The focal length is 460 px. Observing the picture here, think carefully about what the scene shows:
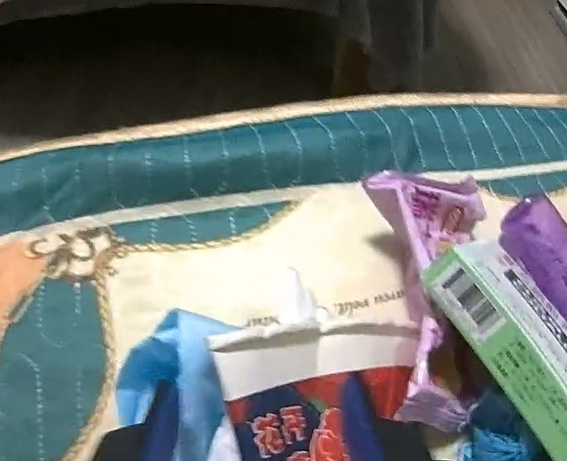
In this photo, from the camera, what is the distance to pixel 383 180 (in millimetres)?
202

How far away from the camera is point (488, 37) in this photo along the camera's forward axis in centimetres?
82.9

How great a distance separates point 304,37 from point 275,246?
2.039ft

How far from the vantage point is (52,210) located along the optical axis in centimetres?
21.8

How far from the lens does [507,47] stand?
0.817 m

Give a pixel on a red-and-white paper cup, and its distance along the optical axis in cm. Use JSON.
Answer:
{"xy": [301, 426], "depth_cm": 13.0}

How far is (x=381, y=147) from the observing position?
0.256 m

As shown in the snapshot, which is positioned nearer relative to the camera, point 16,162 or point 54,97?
point 16,162

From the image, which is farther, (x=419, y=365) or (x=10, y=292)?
(x=10, y=292)

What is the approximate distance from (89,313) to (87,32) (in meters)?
0.718

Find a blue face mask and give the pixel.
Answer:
(180, 380)

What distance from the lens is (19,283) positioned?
0.645 feet

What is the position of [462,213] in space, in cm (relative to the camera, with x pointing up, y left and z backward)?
(0.9, -8.5, -20.9)

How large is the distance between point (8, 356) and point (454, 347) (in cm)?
19.2

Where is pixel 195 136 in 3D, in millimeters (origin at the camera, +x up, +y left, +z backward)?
(51, 47, -245)

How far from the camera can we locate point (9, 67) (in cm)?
67.3

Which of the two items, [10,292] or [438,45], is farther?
[438,45]

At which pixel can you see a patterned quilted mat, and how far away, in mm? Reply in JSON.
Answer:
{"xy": [15, 320], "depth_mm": 186}

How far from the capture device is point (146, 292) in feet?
0.659

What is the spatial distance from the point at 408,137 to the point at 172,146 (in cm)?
13.4
